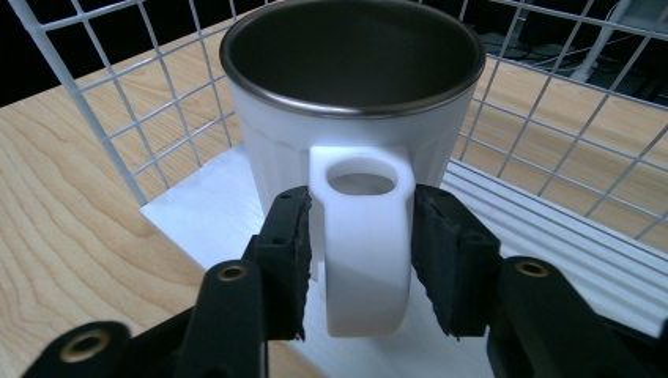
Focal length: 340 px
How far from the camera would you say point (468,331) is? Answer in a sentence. The range from the camera to point (468,331) is 7.4 cm.
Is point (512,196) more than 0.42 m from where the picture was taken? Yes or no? no
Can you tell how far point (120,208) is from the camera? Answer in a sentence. From the lens, point (120,208) is about 21.7 cm away.
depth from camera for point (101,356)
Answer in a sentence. The distance between the lens and point (101,356) is 4.9 cm.
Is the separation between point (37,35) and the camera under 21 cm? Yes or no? yes
